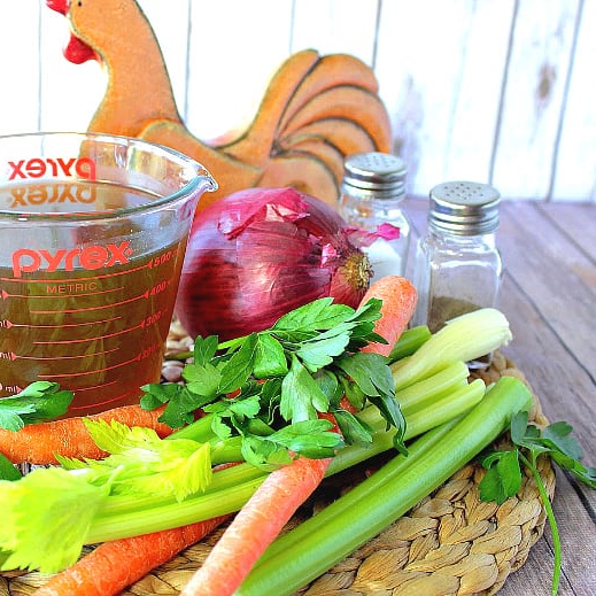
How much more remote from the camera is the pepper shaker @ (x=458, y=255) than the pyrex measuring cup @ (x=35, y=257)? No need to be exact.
About 15 cm
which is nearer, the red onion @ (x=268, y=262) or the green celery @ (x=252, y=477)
The green celery
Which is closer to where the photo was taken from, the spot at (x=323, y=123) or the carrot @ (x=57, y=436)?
The carrot @ (x=57, y=436)
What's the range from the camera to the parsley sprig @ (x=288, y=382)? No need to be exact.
About 51 cm
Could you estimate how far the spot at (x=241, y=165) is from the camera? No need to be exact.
About 74 cm
